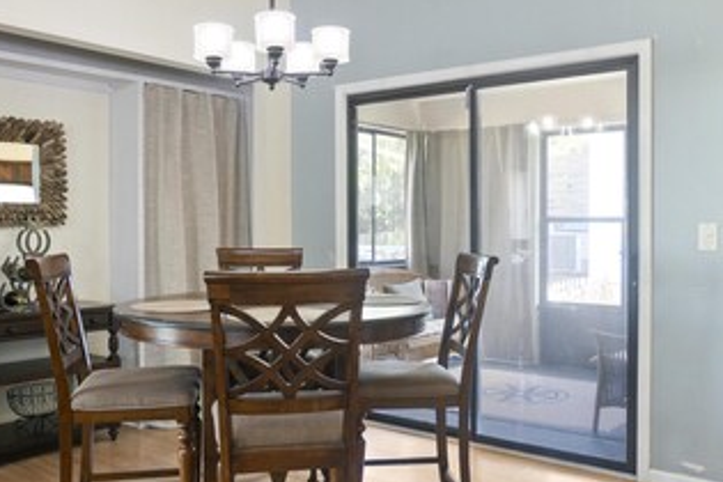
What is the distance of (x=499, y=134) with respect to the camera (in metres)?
3.93

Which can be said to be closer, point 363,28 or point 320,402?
point 320,402

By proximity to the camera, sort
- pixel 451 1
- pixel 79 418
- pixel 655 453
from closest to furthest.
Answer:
pixel 79 418, pixel 655 453, pixel 451 1

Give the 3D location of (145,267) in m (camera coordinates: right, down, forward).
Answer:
(-1.34, 0.16, 4.42)

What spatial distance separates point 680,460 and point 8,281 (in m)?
3.63

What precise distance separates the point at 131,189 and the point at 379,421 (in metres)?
2.12

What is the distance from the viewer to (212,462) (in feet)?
8.81

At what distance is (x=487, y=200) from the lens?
157 inches

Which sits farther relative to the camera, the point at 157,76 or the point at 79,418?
the point at 157,76

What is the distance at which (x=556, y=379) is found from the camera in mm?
3852

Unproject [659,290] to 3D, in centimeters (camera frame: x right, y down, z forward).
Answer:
(142, 23, 330)

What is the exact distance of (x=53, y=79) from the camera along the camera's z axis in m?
4.23

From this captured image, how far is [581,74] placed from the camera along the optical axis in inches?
141

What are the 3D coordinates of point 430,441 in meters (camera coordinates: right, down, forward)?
(0.40, 1.14, 4.04)

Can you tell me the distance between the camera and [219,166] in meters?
4.78

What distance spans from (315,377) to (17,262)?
260cm

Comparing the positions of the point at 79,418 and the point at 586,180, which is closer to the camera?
the point at 79,418

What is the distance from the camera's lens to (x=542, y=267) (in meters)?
3.84

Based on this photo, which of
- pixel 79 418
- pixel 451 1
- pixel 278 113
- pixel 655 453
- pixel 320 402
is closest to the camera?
pixel 320 402

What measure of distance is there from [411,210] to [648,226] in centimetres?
147

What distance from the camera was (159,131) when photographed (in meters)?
4.44

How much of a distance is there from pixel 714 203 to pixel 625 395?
105cm

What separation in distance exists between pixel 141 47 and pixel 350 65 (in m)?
1.27
